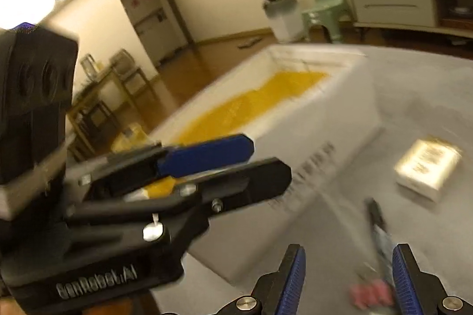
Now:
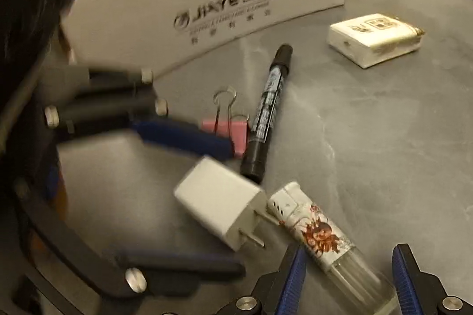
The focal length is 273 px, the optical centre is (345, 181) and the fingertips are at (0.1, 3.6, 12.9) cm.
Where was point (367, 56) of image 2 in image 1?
[434, 192]
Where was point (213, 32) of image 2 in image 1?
[299, 197]
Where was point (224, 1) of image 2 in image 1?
[301, 171]
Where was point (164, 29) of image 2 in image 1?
[262, 211]
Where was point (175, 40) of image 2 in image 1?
[273, 216]
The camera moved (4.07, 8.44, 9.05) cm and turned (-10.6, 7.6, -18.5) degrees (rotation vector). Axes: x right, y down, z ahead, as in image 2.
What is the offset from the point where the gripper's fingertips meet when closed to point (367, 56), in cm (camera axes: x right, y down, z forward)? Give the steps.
Same point in image 1: (434, 192)
Lens distortion: too large to triangulate
Estimated depth ≈ 20.3 cm
Right of the camera ≈ 1.8 cm
Down from the camera ≈ -10.0 cm
From the fingertips = (right, down, depth) − fingertips = (1.8, -10.0, 20.3) − (0.1, 3.6, 12.9) = (1.7, -13.6, 7.4) cm
Between the fingers? no
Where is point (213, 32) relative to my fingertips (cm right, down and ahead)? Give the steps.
Same point in image 1: (299, 197)
Lens distortion: too large to triangulate
Estimated depth ≈ 21.8 cm
Right of the camera ≈ -13.0 cm
Down from the camera ≈ -14.7 cm
From the fingertips = (right, down, depth) − fingertips = (-13.0, -14.7, 21.8) − (0.1, 3.6, 12.9) = (-13.1, -18.3, 8.9) cm
Between the fingers? no
